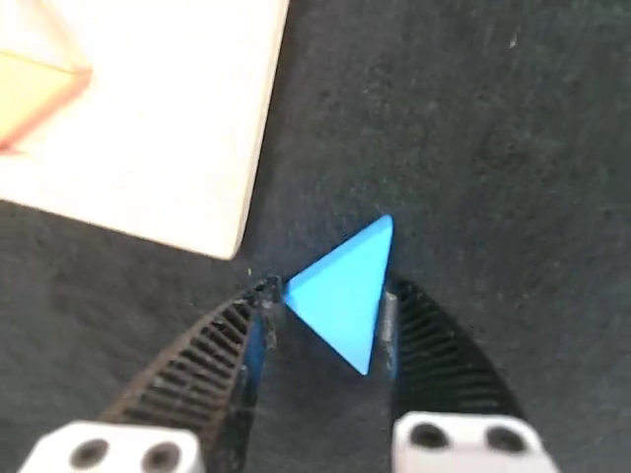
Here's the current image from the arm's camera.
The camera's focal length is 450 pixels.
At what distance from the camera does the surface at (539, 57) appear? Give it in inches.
Its depth is about 3.7 in.

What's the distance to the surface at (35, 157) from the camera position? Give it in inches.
4.6 in or so.

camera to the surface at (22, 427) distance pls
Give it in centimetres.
About 17.0 cm from the camera.

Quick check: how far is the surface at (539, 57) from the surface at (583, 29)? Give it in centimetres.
About 0.9 cm apart.

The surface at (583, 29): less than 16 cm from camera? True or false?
true

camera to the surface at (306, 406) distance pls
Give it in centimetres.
About 14.4 cm.

